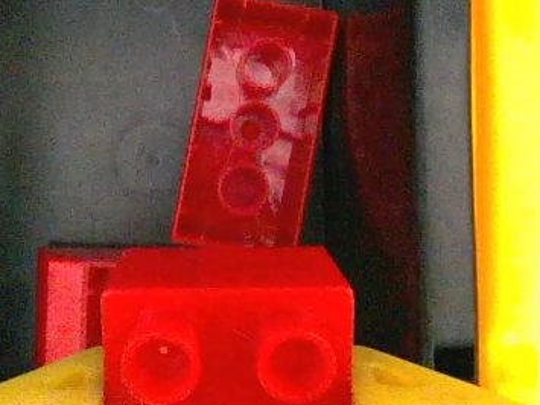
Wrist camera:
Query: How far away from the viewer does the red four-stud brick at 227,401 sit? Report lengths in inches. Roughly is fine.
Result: That's 3in.
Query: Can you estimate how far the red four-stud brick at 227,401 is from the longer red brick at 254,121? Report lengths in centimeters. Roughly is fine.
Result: About 8cm, straight-line.
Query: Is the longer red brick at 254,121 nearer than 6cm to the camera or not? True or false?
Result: false
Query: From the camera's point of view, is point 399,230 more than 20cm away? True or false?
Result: false
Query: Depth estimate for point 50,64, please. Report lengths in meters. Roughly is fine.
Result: About 0.16m from the camera.
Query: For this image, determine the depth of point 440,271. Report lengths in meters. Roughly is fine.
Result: Estimated at 0.10m.
